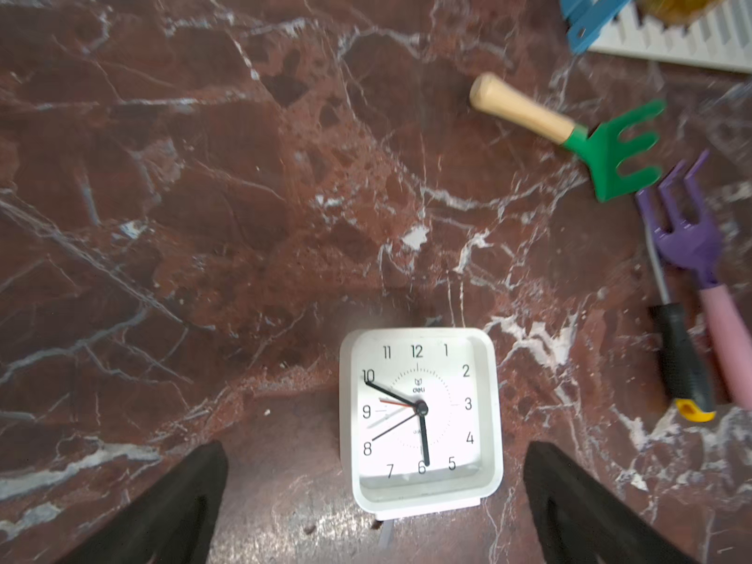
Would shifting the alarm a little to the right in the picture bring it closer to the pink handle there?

yes

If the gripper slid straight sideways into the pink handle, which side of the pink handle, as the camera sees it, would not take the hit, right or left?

right

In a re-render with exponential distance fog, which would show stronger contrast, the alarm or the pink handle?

the alarm

